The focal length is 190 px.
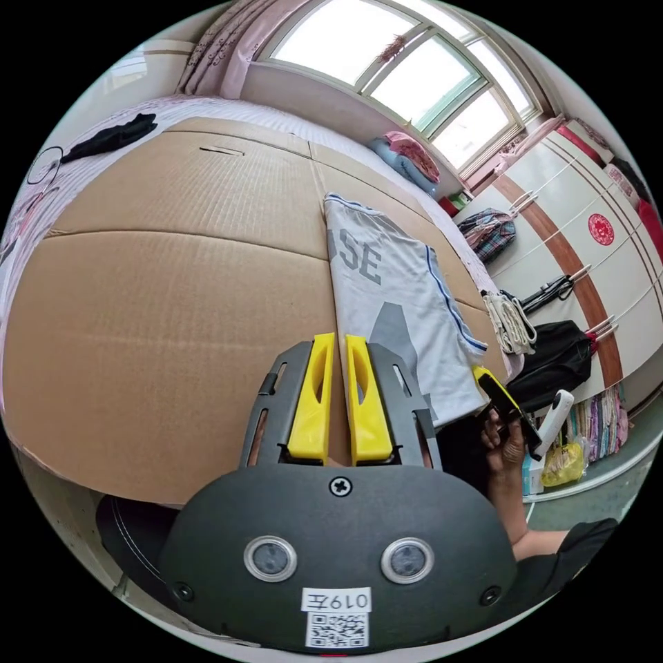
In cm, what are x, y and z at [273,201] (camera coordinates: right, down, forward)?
(-15.1, -32.9, 38.6)

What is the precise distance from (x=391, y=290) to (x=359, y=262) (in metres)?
0.103

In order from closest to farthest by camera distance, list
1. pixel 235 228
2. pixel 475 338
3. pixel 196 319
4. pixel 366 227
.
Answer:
pixel 196 319
pixel 235 228
pixel 366 227
pixel 475 338

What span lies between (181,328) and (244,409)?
0.132 metres

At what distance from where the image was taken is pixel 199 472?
0.494 feet

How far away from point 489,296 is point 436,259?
2.302 ft

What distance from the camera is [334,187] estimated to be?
582mm

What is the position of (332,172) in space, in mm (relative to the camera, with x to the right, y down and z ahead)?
(-14, -718, 661)

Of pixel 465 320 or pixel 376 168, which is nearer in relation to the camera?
pixel 465 320

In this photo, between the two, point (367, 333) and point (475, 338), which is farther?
point (475, 338)

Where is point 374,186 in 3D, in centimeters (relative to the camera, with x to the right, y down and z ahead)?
(20.5, -79.1, 82.4)

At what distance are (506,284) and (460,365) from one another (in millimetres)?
2882

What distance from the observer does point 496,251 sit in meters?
2.116

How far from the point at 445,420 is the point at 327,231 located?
51.5 cm

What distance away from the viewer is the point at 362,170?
2.936 ft

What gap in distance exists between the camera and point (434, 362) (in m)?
0.432

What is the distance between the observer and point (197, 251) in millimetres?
247

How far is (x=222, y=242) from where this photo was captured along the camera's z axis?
0.277 m

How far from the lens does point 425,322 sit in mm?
471

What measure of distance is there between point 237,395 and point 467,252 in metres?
2.062

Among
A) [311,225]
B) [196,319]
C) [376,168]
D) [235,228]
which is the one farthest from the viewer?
[376,168]

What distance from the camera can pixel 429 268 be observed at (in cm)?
58.4

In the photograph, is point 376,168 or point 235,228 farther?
point 376,168
